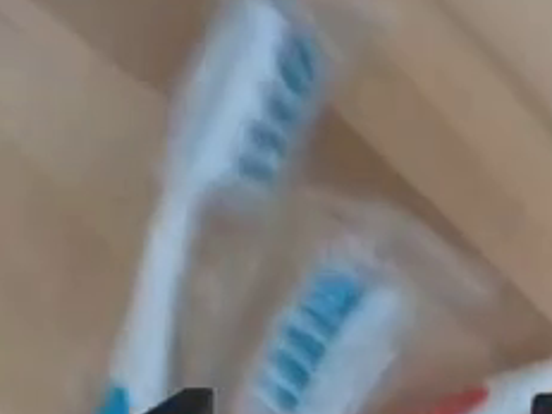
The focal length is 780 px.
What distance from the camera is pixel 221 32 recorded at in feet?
0.48

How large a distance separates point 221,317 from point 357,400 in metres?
0.03

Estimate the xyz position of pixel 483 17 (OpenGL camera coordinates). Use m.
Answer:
(0.040, 0.036, -0.152)

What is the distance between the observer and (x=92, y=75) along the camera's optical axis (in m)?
0.15

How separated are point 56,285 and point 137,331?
0.062 feet

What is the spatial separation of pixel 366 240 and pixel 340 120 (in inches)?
0.97

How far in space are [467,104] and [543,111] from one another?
0.02m

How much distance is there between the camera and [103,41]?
148 mm

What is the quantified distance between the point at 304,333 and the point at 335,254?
0.056 feet

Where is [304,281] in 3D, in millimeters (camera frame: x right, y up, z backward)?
(6, -15, -155)

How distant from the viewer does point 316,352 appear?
0.502 ft

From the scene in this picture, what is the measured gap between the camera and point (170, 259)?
5.88 inches

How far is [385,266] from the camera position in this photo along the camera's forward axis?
15.9 centimetres

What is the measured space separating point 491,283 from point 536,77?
0.04 metres

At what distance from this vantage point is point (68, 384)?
6.27 inches

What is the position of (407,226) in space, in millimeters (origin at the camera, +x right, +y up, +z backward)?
(27, -4, -159)

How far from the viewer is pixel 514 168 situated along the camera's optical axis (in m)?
0.16

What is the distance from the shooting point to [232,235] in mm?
151
